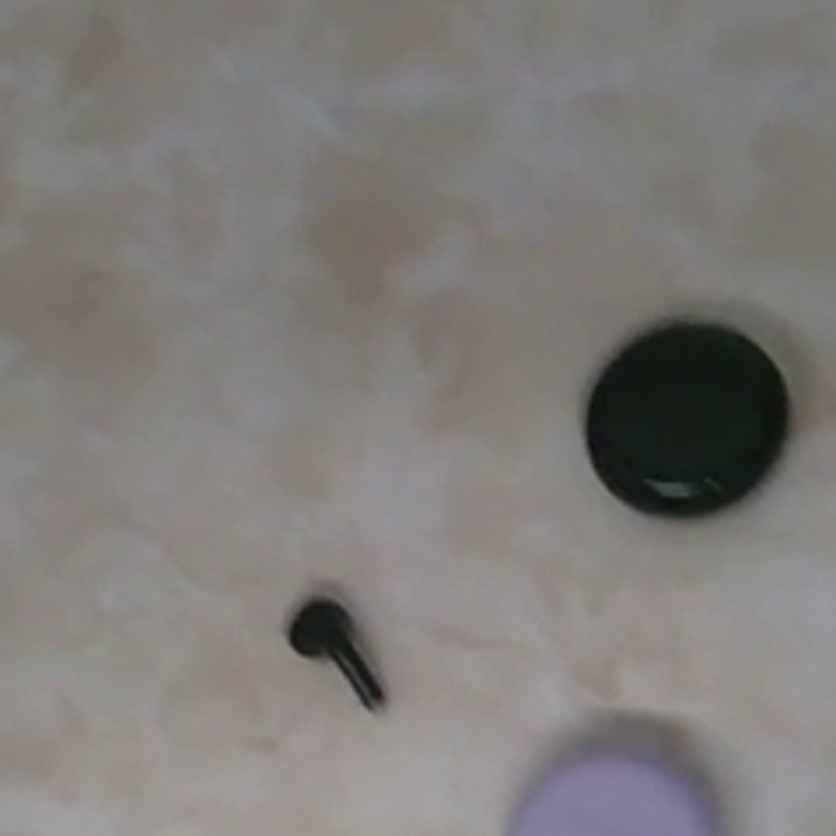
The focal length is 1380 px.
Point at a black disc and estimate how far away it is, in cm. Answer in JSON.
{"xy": [694, 404], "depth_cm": 32.4}
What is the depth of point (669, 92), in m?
0.37
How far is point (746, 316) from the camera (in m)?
0.35
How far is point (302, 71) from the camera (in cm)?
39.7
